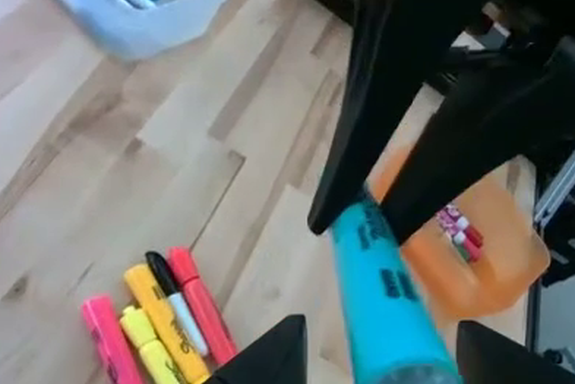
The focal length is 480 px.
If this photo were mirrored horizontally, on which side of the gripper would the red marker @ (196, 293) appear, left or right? right
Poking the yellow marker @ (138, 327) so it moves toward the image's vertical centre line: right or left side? left
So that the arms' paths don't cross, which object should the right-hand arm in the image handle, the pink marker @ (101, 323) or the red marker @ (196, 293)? the red marker
